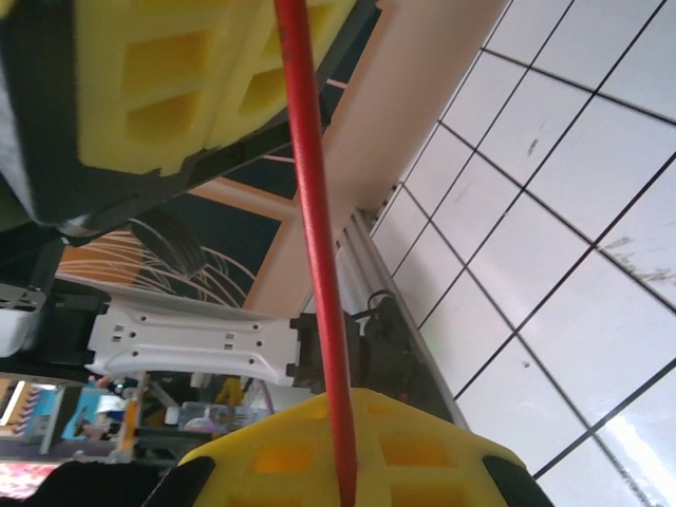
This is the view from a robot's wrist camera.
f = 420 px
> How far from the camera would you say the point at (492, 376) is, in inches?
About 15.3 in
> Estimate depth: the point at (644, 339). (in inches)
About 11.2 in
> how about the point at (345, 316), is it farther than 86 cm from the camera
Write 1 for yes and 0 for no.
0
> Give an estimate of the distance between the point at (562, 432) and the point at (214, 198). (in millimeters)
About 553 mm
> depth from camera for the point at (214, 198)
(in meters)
About 0.661 m
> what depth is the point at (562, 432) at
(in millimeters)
About 318 mm
